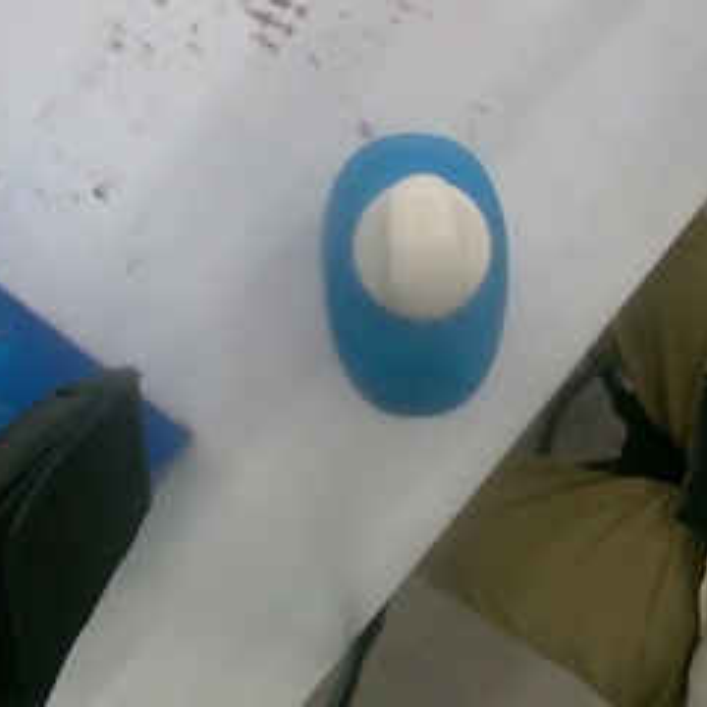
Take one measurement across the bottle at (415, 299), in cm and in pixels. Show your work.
Real size ≈ 8.0 cm
Opposite edges: (415, 134), (415, 413)
Apparent size = 413 - 134 = 279 px
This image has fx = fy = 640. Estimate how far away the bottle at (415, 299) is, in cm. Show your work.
Depth = focal length * real size / apparent size = 640 * 8.0 / 279 = 18.4 cm
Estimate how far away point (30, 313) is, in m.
0.342
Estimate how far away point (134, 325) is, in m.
0.345
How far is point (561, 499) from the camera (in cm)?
50.2
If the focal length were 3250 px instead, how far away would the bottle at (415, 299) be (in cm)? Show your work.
Depth = focal length * real size / apparent size = 3250 * 8.0 / 279 = 93.2 cm
